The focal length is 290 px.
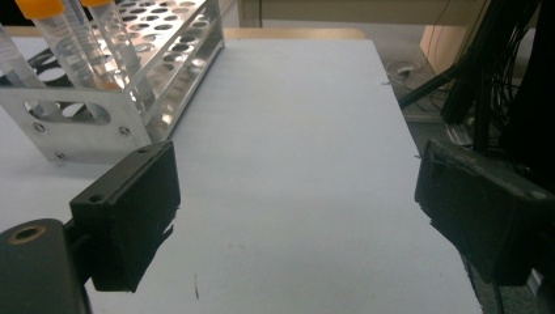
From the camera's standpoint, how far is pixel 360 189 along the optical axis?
0.216 meters

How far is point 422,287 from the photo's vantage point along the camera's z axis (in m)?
0.164

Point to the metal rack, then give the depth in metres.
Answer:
(132,85), 0.202 metres

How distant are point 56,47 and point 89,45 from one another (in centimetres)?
2.7

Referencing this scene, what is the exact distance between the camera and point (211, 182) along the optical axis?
0.227m

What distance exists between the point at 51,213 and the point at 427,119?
157.2 centimetres

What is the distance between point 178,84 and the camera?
302mm

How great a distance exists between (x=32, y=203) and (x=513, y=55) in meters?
1.493

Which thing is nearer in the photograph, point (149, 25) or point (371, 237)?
point (371, 237)

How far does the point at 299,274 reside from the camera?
6.77 inches

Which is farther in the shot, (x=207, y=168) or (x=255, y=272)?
(x=207, y=168)

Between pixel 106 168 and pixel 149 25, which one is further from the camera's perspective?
pixel 149 25

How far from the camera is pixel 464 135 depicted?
1.310 m

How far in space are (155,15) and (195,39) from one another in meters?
0.046

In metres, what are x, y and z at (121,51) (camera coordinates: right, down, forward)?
(-0.116, -0.078, 0.211)

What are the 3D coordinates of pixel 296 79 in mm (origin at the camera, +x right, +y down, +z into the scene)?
(23, -94, 343)

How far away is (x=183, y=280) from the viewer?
17.1cm

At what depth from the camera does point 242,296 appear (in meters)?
0.165
